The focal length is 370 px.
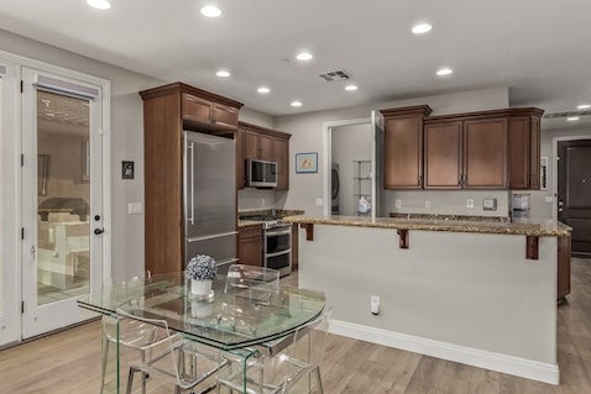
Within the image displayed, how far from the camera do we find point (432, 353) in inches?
122

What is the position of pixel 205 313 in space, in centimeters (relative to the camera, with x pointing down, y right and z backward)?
(62, -48, -196)

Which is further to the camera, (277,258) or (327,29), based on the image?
(277,258)

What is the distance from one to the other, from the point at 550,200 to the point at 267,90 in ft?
21.7

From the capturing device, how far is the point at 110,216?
12.5 feet

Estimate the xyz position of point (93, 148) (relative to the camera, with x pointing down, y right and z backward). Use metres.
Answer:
(-0.49, -2.06, -3.66)

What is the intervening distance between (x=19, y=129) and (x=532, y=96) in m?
6.16

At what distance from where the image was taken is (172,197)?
12.9 ft

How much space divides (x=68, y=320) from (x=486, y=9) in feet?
14.6

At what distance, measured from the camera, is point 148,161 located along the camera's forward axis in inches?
162

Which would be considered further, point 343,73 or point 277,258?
point 277,258

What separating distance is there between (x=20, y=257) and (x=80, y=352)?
972 mm

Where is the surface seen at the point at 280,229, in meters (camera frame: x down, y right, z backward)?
(0.48, -0.25, -5.62)

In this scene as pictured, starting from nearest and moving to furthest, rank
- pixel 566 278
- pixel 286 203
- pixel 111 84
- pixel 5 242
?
1. pixel 5 242
2. pixel 111 84
3. pixel 566 278
4. pixel 286 203

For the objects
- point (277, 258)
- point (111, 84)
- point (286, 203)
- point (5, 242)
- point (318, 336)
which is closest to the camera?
point (318, 336)

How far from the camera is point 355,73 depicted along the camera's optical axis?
4.26 meters

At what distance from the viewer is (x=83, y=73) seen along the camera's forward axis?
140 inches

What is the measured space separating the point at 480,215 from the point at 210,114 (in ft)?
12.1

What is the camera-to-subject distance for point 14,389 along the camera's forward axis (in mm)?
2421

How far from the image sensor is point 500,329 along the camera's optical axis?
289 cm

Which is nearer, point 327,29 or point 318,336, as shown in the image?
point 318,336

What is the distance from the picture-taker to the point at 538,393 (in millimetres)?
2560

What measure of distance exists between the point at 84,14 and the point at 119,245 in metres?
2.29
